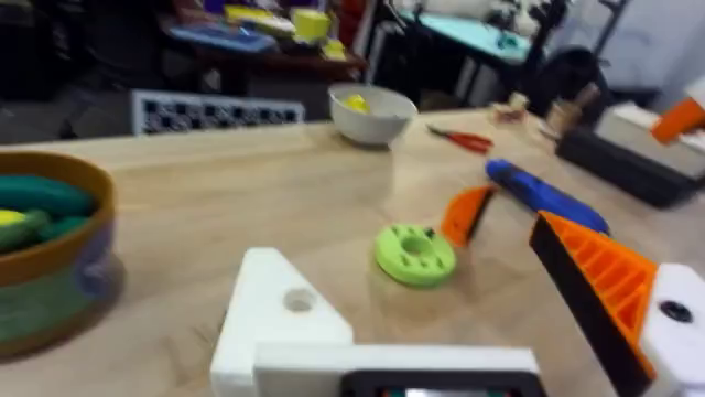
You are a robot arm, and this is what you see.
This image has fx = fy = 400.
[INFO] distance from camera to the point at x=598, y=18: 59.6 in
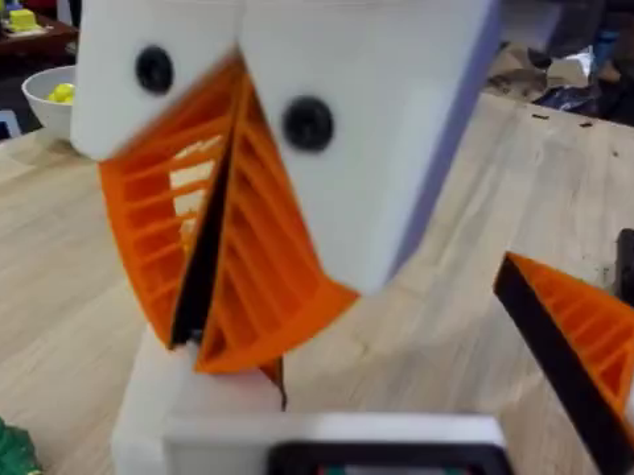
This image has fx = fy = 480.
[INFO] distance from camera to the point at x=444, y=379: 14.3 in
